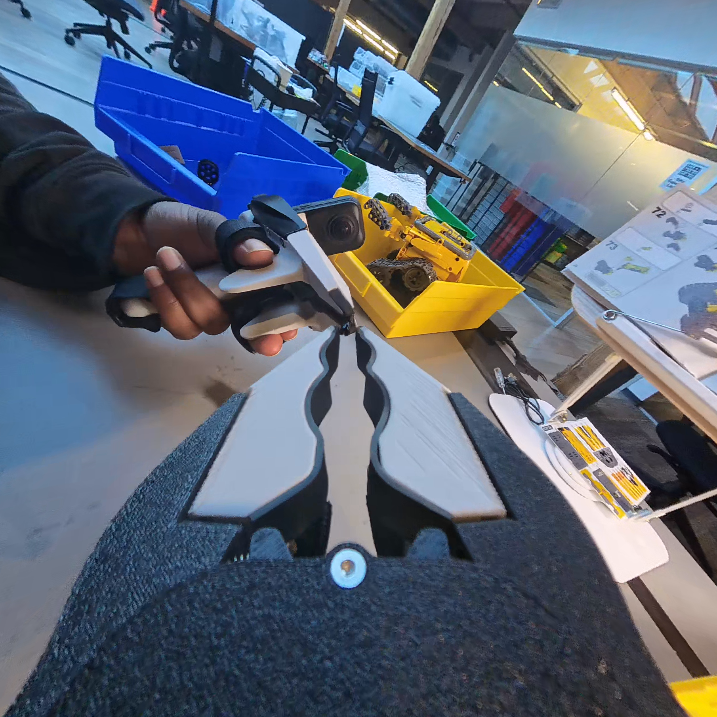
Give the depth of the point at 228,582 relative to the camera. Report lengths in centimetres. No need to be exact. Roughly 5cm.
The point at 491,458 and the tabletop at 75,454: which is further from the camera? The tabletop at 75,454.
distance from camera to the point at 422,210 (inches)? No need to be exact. Roughly 26in.
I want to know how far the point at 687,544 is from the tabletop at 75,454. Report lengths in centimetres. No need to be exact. Roughly 249cm.
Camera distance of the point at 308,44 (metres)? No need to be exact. Roughly 4.83m.
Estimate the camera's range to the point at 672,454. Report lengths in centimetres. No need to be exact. Roughly 149cm.
